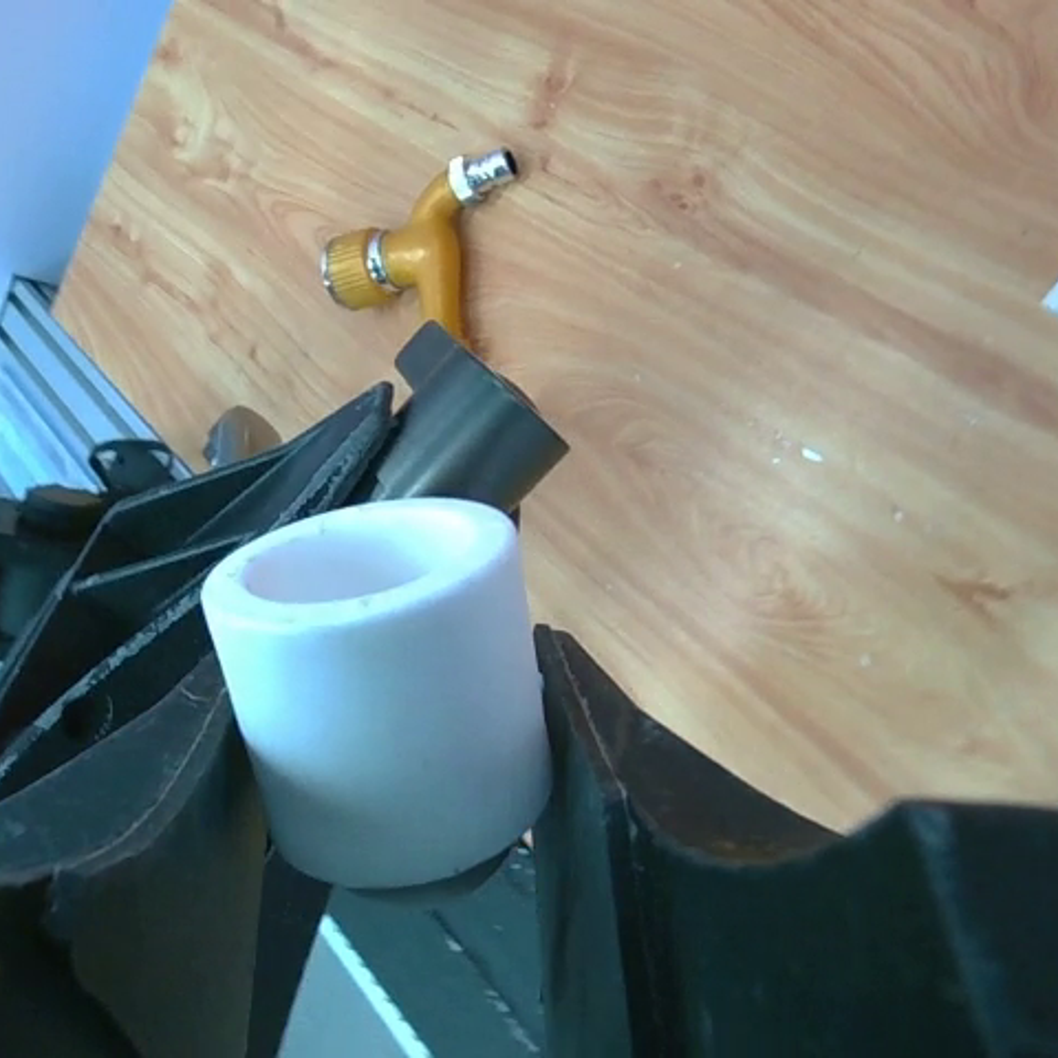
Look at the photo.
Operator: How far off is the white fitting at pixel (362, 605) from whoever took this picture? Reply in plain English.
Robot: Roughly 0.09 metres from the viewpoint.
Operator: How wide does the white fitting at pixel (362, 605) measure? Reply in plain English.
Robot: Just about 0.03 metres.
